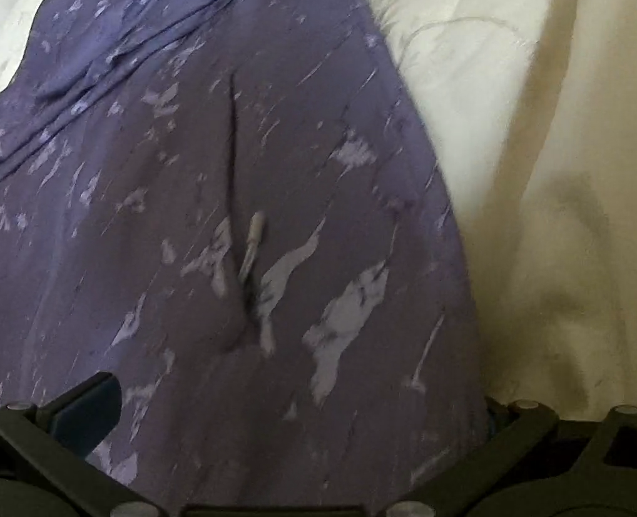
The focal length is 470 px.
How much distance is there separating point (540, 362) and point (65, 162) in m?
0.308

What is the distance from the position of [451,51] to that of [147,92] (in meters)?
0.177

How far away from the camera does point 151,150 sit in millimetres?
209

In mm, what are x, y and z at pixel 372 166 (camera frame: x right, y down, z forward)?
(16, -26, 133)

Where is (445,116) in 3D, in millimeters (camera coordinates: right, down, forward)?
(41, -45, 142)

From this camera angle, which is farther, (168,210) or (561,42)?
(168,210)

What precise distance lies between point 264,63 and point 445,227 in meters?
0.123

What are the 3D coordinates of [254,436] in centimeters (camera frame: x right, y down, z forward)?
(-1.7, 5.0, 12.4)

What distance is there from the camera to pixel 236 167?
0.548 ft

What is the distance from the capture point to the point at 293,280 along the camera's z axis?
0.443 feet

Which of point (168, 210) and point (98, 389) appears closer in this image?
point (98, 389)

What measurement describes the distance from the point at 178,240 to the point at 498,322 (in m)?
0.111

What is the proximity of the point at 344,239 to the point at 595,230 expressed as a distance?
68 mm

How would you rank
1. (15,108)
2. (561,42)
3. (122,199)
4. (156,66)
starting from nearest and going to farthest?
1. (561,42)
2. (122,199)
3. (156,66)
4. (15,108)

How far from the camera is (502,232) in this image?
0.391 ft

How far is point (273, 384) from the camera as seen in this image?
126mm

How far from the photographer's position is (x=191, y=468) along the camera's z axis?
0.431 feet

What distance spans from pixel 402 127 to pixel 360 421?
8.1 cm

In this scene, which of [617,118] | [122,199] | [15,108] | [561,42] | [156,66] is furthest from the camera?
[15,108]

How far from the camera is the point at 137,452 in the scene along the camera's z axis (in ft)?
0.477

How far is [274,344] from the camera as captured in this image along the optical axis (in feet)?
0.427

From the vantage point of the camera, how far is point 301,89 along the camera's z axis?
16.9 centimetres

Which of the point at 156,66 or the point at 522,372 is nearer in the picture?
the point at 522,372
